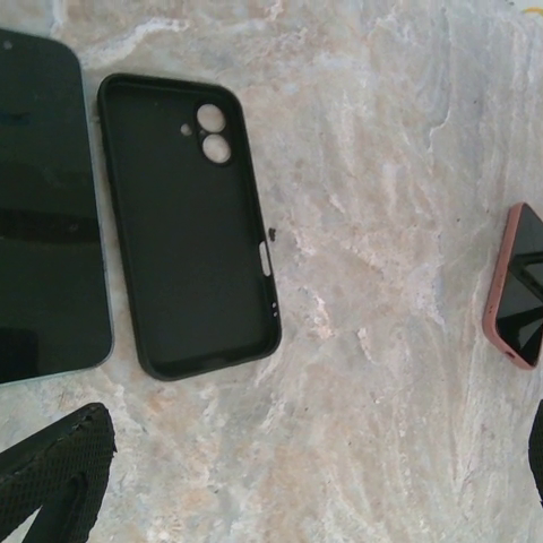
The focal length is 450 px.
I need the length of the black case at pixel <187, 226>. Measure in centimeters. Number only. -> 15.1
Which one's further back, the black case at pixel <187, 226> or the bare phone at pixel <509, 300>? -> bare phone
